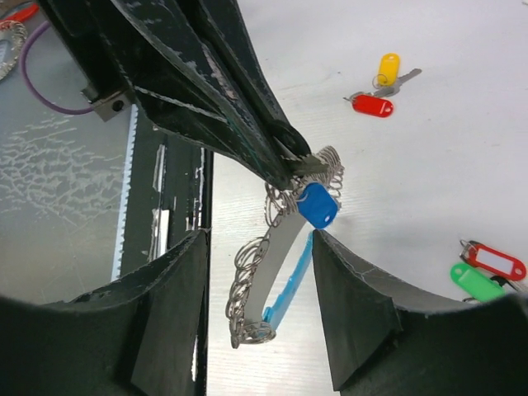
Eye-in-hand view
> Measured from the gripper fingertips, where does the blue tag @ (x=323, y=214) sit? Use cm and the camera axes x right, y down, z forward, and give x, y, z.
2.7, -1.0, -1.3
> Please determine the vector pointing from the gripper's fingertips to the red-tagged key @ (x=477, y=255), with components in cm along the camera axes (x right, y down, z forward).
20.6, 3.7, 15.6
